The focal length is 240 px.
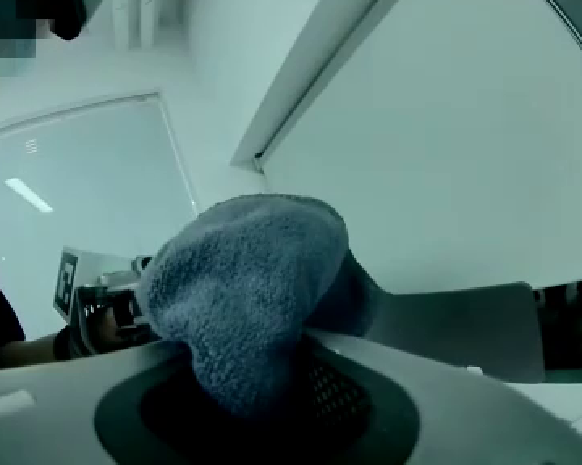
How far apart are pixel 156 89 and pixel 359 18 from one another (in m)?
1.153

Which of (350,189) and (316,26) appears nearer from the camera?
(316,26)

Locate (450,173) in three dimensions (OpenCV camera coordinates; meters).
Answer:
(0.391, -0.136, 0.535)

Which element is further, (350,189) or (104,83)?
(104,83)

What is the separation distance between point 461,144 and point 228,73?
3.144 feet

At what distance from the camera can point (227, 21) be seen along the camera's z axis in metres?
0.811

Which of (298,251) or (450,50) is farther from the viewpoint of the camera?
(450,50)

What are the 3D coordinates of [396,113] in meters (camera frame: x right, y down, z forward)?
(0.289, -0.312, 0.587)

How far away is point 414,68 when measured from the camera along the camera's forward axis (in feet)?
1.630

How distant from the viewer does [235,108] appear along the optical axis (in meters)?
0.988

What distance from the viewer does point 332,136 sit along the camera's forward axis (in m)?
0.803

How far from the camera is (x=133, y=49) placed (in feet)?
3.635

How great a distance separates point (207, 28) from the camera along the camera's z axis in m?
0.974

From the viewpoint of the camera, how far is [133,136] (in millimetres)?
1055

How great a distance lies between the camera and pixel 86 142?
0.935 m

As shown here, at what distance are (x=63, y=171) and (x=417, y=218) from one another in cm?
147.0

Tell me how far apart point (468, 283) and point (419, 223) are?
20.6cm

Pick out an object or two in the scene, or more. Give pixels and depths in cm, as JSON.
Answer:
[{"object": "cloth", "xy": [238, 283], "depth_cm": 8.5}]
